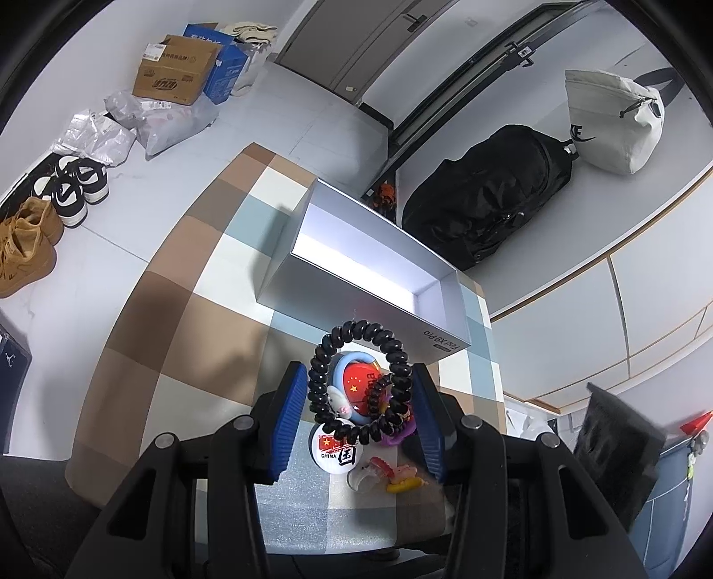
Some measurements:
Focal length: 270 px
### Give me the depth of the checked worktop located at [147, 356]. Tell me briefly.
The checked worktop located at [147, 356] appears at a camera distance of 129 mm.

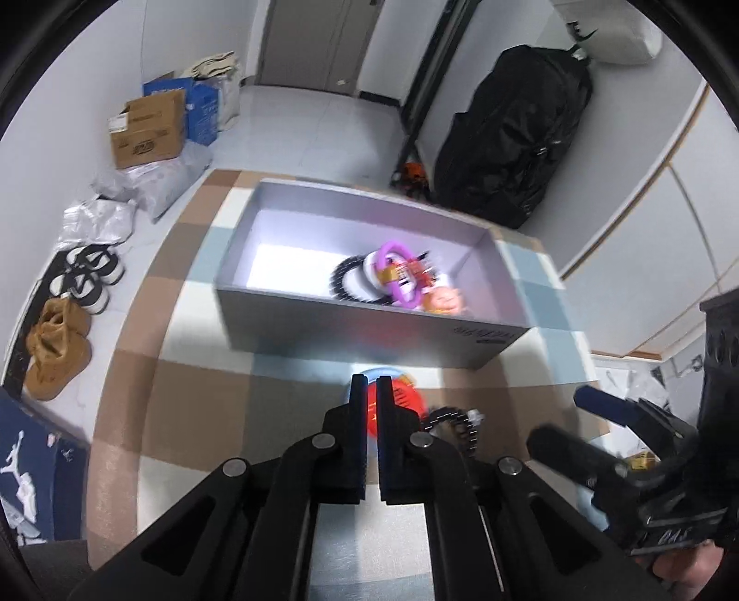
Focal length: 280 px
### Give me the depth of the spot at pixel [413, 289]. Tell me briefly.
The spot at pixel [413, 289] appears at a camera distance of 216 mm.

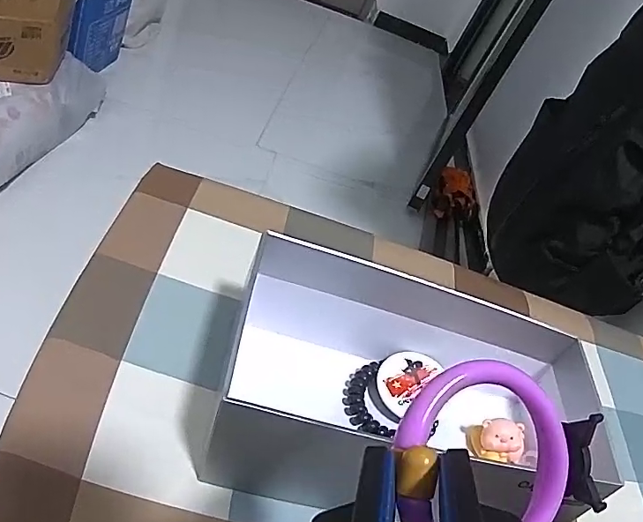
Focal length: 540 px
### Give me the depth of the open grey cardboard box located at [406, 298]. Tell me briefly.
The open grey cardboard box located at [406, 298] appears at a camera distance of 262 mm.

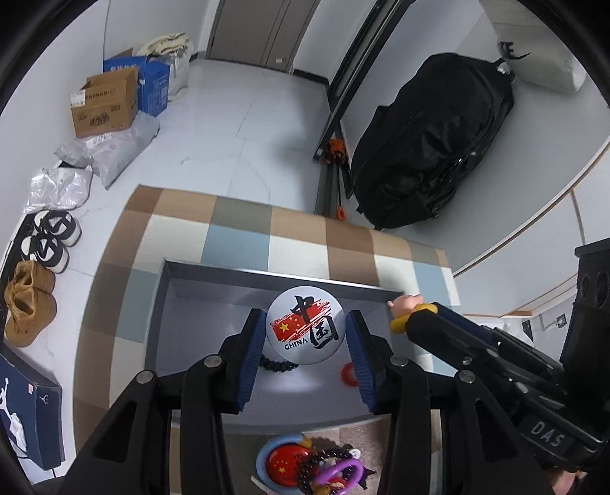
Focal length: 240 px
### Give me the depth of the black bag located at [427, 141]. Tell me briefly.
The black bag located at [427, 141] appears at a camera distance of 328 mm.

